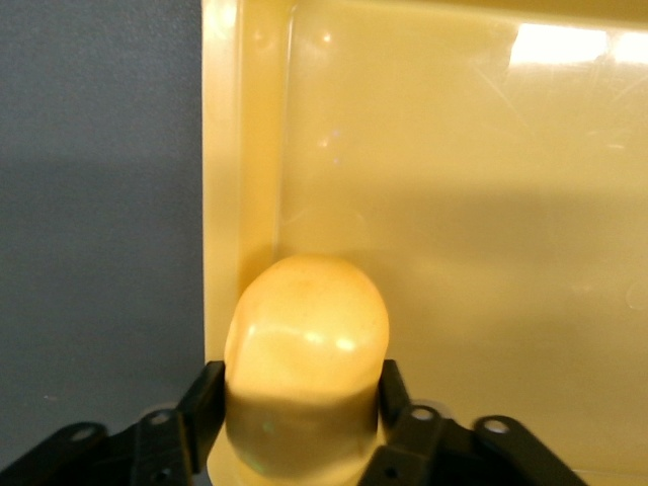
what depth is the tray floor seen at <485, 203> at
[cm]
Roughly 17.2 cm
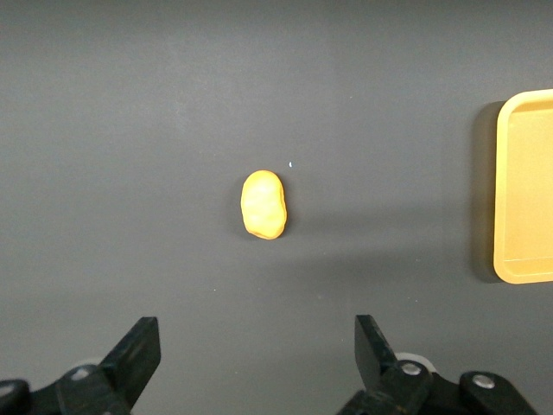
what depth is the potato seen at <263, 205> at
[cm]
Roughly 43.3 cm
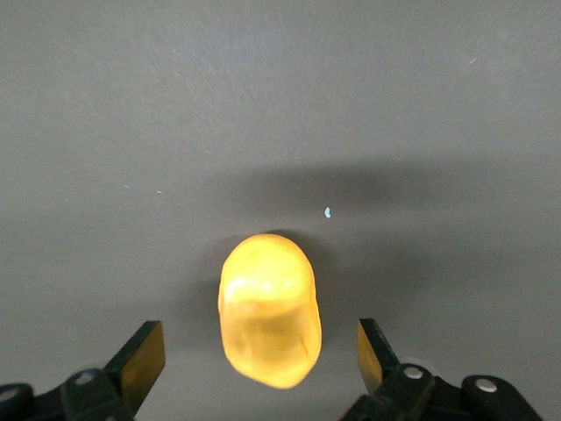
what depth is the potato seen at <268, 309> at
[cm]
Roughly 17.6 cm
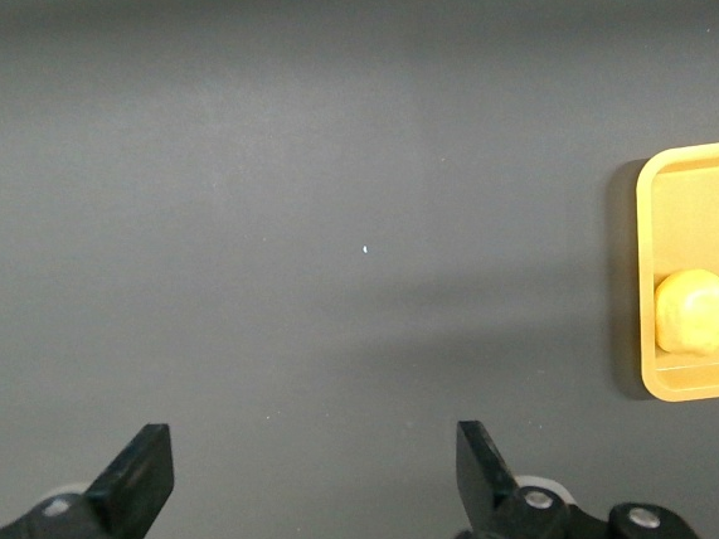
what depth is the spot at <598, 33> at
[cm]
Roughly 49.3 cm
